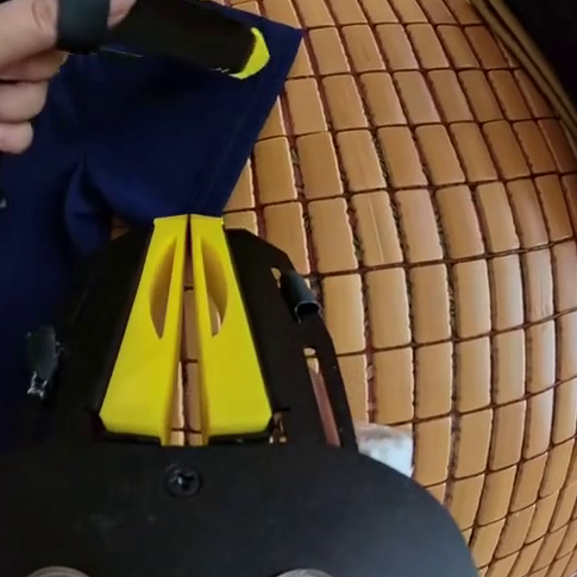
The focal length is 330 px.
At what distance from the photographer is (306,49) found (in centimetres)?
17.7

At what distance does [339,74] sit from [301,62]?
0.082ft

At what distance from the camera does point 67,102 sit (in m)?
0.173

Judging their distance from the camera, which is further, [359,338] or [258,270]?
[359,338]

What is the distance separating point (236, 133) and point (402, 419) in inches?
6.99

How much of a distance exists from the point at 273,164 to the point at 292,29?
10.0 cm

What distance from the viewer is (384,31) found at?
0.178 meters

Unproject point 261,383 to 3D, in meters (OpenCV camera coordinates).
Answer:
(-0.005, 0.021, 0.072)

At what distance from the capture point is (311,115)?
17.6 centimetres

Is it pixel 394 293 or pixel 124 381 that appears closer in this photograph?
pixel 124 381

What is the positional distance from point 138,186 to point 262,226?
0.076 meters

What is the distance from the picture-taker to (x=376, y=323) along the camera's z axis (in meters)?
0.170

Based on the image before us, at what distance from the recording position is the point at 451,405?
0.169m

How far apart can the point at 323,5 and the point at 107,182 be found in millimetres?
191

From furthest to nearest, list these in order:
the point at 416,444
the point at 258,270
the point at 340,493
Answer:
the point at 416,444 → the point at 258,270 → the point at 340,493

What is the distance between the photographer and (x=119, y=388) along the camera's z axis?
0.062 meters

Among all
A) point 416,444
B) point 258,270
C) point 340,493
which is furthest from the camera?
point 416,444

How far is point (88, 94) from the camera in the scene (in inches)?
6.84

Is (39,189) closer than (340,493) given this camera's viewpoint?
No

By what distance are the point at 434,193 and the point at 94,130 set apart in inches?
8.42

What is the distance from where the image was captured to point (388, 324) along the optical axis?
170mm

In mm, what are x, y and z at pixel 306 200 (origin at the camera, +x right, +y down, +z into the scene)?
(10, -45, 173)

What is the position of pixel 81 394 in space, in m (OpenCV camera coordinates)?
(-0.040, 0.024, 0.058)
